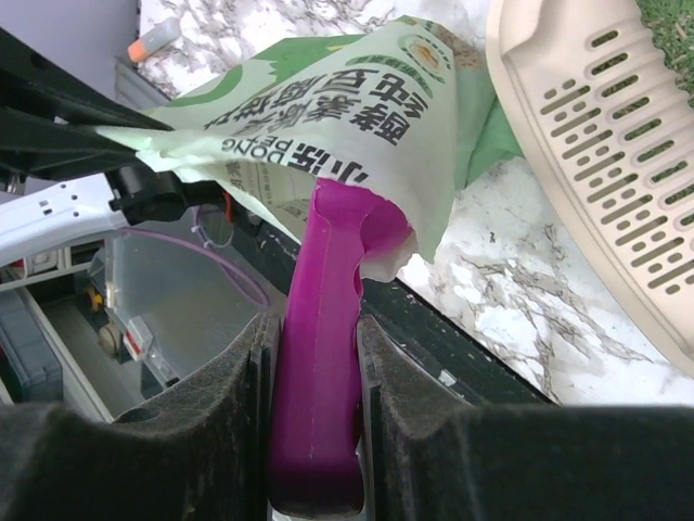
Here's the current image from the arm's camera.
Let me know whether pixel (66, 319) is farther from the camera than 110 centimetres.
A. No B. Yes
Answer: B.
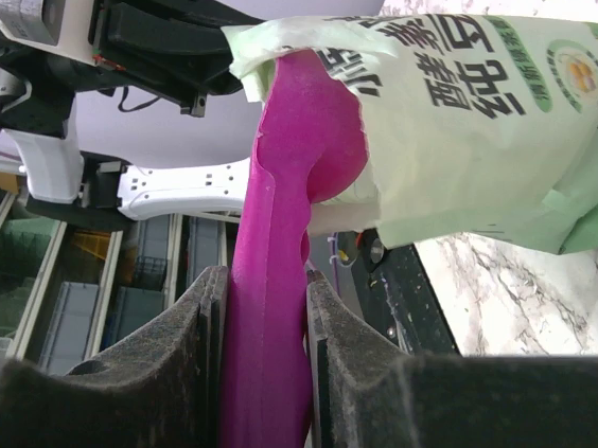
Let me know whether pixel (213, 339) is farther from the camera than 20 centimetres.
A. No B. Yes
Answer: A.
